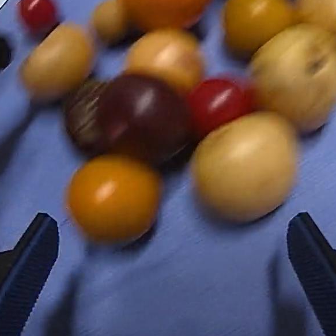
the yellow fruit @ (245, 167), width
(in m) 0.046 m
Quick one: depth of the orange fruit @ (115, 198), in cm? 13.2 cm
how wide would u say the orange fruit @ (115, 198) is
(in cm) 3.8 cm
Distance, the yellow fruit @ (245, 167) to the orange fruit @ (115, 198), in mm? 50 mm
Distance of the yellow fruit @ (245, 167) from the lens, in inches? 5.1 in
